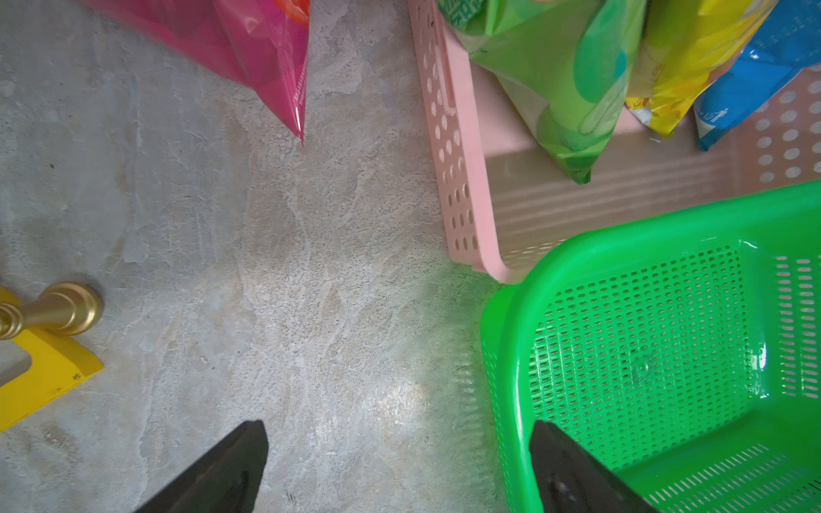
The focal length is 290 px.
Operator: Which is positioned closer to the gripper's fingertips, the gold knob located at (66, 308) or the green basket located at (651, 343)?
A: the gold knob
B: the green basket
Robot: A
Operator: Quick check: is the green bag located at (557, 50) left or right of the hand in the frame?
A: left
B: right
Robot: B
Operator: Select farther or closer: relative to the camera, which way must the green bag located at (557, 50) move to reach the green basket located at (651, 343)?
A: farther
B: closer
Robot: A
